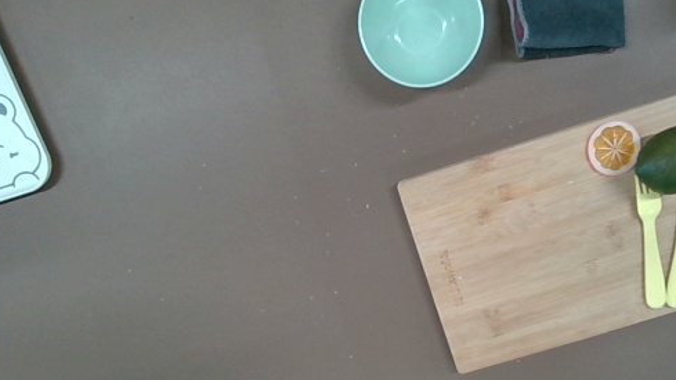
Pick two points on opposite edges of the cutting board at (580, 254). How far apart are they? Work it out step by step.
True size ≈ 24.1 cm
Opposite edges: (543, 135), (605, 333)
Size in the image = √((605 - 543)² + (333 - 135)²) = 207 px
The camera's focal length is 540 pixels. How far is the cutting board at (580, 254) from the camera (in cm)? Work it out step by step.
Distance from the camera = focal length × true size / size in the image = 540 × 24.1 / 207 = 62.9 cm
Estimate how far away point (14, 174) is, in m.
0.594
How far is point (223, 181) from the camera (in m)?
0.599
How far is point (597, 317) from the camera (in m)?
0.613
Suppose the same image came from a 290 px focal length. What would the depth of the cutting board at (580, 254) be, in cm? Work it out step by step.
Distance from the camera = focal length × true size / size in the image = 290 × 24.1 / 207 = 33.8 cm
